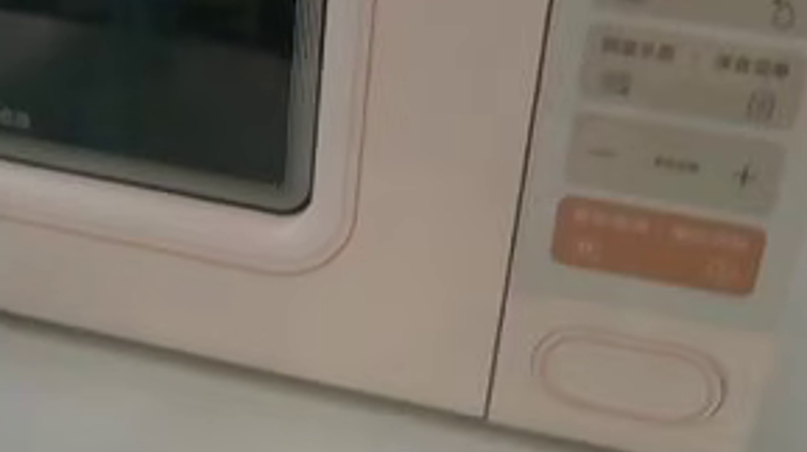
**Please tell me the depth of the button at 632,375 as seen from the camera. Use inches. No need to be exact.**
Roughly 13 inches.

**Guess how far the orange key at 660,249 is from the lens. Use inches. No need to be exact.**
Roughly 12 inches.

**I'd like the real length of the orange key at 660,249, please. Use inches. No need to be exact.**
Roughly 2 inches.

